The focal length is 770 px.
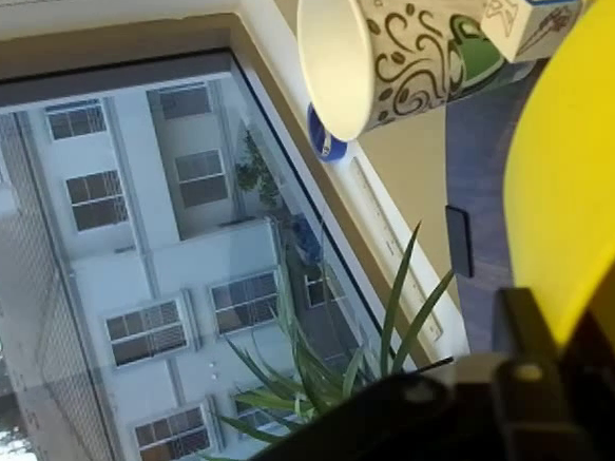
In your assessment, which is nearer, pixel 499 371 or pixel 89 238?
pixel 499 371

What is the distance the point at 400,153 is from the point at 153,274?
0.485 meters

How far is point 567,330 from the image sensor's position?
0.134 metres

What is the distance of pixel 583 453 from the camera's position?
0.312 ft

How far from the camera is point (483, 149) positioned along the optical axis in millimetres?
492

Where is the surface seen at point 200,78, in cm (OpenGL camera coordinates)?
(-19.1, 27.7, -146.2)

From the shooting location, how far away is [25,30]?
133.9cm

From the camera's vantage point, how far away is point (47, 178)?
1.334 metres

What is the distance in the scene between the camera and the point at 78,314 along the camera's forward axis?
49.96 inches

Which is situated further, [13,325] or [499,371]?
[13,325]

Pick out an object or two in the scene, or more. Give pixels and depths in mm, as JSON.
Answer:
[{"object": "block", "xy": [534, 8], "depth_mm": 331}]

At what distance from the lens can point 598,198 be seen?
0.427 ft

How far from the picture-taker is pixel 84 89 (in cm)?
138.5

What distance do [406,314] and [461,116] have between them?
483 mm

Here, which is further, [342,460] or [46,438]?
[46,438]

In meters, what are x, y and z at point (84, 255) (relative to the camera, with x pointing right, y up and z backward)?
(-0.358, -0.043, -1.310)

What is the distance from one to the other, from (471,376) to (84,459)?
1152mm

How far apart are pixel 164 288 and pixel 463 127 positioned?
2.974ft
